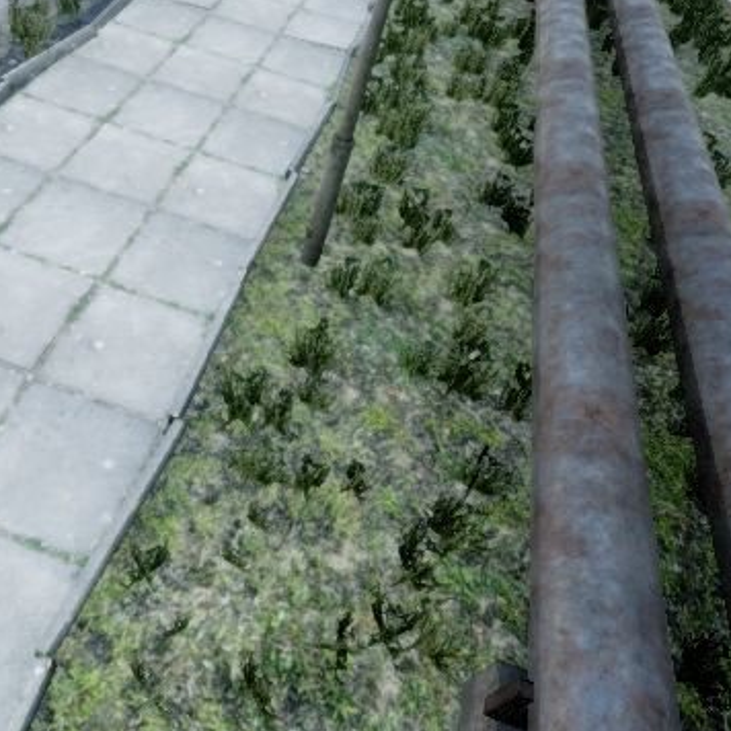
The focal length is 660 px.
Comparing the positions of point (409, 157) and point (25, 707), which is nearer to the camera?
point (25, 707)

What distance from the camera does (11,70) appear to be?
20.1ft

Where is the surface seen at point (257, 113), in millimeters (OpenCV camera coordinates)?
(-1217, -2836, 6938)

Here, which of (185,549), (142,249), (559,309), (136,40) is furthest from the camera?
(136,40)

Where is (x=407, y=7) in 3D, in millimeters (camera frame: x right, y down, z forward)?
(611, -5202, 8926)

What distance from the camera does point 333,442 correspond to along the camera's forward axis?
4.78 metres

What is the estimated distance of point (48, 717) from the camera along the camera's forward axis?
135 inches

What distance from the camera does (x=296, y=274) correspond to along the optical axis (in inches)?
222

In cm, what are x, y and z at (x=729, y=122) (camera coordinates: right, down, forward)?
(519, -357, 969)

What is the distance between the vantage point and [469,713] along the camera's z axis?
12.8ft

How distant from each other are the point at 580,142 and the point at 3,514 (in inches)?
204

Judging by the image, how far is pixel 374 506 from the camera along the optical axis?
15.1ft

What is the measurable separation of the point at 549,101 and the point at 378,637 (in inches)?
194

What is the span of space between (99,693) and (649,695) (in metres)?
2.56

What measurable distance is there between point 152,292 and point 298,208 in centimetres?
177

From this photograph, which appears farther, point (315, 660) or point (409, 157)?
point (409, 157)

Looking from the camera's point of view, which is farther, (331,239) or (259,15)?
(259,15)

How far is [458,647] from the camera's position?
12.8ft

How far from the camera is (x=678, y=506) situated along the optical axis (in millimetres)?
5304

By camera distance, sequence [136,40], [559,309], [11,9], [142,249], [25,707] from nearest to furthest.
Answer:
[25,707]
[559,309]
[142,249]
[11,9]
[136,40]

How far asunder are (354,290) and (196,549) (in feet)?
8.07

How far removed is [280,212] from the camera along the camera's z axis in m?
5.95

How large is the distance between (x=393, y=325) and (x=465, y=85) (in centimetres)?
409
